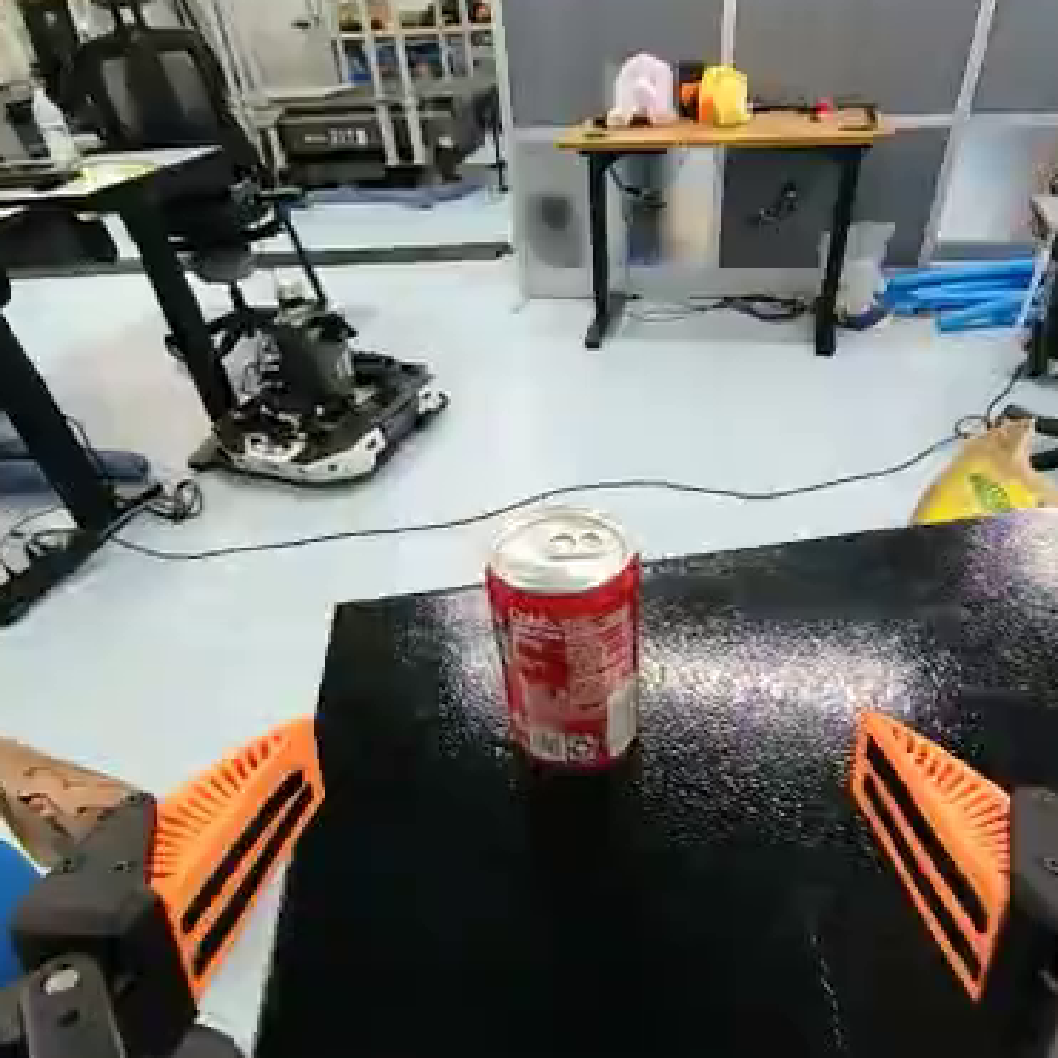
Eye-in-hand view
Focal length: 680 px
Question: If the gripper is at the image centre, which way, right or left, must it move in the image to reach the brown bag at [49, 797]?
Answer: left

Question: Would a gripper starting at the right edge of the image have less or more risk of hitting the brown bag at [49, 797] than one at the left edge?
Answer: less

